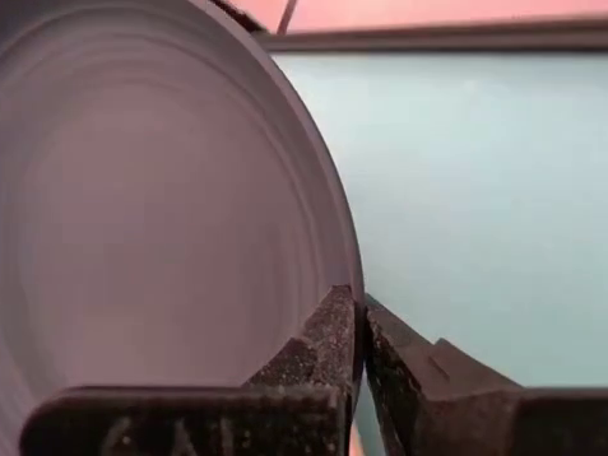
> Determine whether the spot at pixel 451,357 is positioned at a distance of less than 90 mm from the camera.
Yes.
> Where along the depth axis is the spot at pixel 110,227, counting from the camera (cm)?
It's roughly 15.3 cm from the lens.
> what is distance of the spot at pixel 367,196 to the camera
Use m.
The camera is 0.375 m from the spot at pixel 367,196.
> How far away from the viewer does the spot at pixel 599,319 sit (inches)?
Roughly 9.5 in.
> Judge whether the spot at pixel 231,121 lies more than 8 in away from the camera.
No.
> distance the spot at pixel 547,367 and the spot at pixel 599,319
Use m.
Best guess: 0.043 m.
